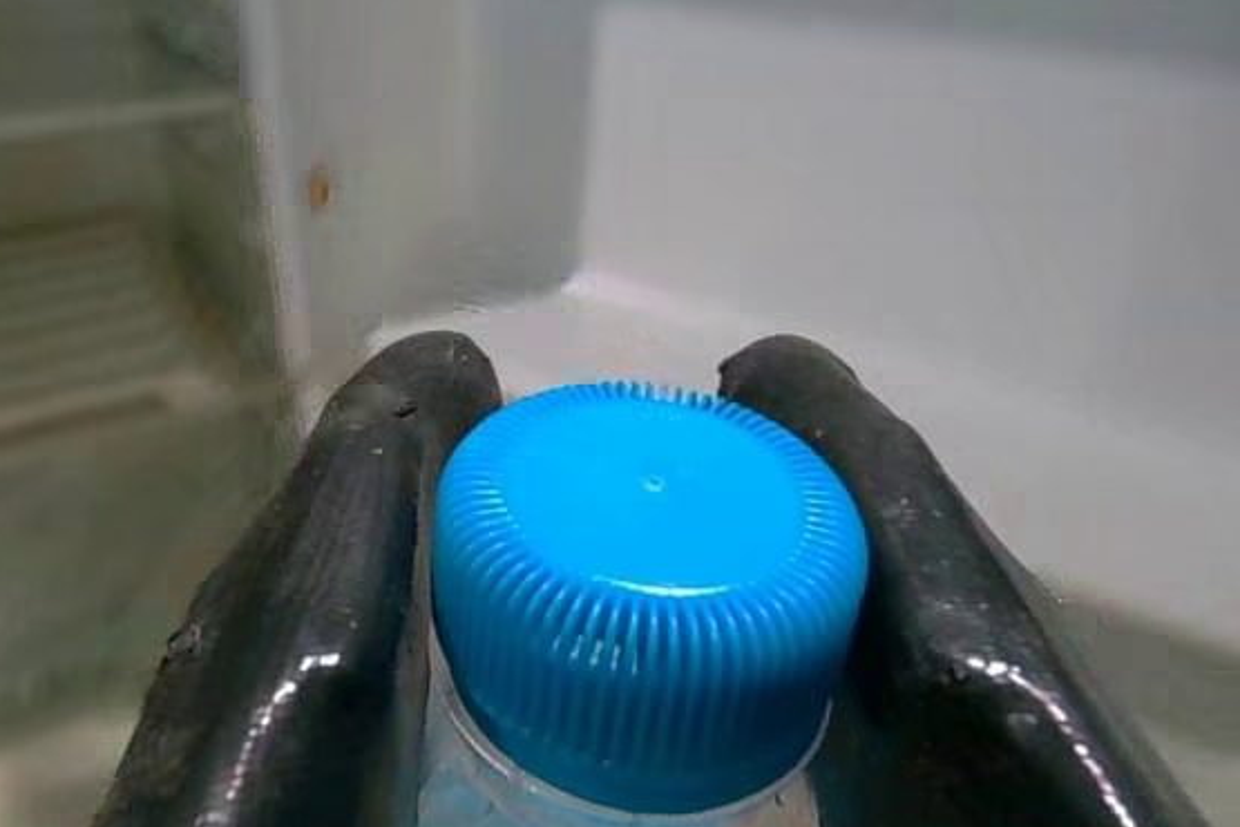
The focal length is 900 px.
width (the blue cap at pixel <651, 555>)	3.0cm.
